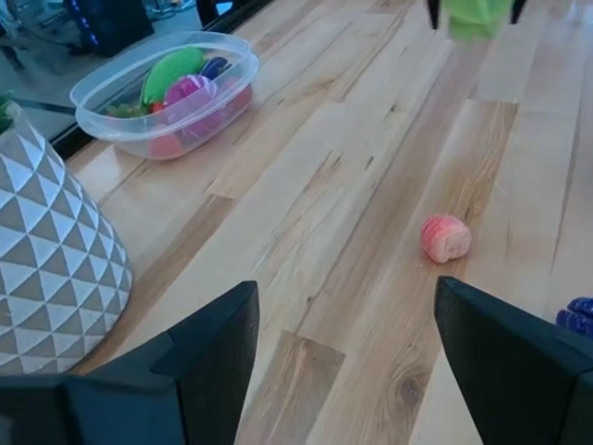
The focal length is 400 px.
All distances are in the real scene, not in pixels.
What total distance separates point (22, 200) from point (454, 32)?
0.926 ft

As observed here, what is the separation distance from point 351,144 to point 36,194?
23.2 centimetres

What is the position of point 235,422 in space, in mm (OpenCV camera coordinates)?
(-13, 43, 86)

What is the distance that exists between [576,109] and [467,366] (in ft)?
1.044

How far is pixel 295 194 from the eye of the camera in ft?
1.027

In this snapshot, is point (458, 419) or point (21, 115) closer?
point (458, 419)

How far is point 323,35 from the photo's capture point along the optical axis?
0.513 m

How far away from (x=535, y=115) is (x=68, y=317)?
1.192 ft

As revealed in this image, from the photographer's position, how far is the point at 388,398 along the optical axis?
195 mm

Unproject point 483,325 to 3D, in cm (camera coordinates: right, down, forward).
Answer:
(3.8, 2.1, 7.9)

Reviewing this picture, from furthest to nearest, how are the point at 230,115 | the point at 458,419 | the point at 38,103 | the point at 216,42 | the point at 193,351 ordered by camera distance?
1. the point at 38,103
2. the point at 216,42
3. the point at 230,115
4. the point at 458,419
5. the point at 193,351

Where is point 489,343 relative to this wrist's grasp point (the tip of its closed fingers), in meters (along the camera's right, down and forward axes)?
(0.025, 0.003, -0.032)

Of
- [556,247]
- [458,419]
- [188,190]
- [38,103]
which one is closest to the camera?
[458,419]

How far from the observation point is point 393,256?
253mm

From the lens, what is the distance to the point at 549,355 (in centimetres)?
6.1

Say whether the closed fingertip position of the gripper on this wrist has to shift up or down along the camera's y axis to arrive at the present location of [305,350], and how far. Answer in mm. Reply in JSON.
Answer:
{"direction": "down", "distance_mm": 51}

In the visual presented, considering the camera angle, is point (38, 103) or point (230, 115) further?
point (38, 103)

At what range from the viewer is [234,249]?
11.29 inches

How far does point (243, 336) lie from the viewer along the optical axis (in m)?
0.089

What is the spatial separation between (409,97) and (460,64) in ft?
0.239

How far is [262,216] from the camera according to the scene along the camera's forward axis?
303mm

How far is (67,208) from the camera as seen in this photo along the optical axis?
8.74 inches

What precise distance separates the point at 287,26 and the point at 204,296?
44.1cm

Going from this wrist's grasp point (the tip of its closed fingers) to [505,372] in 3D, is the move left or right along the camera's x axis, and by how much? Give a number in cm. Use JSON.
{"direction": "right", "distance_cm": 2.5}

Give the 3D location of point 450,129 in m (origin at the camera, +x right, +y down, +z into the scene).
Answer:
(0.128, -0.078, 0.329)

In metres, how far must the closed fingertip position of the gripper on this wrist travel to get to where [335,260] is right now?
0.152

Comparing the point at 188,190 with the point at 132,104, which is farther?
the point at 132,104
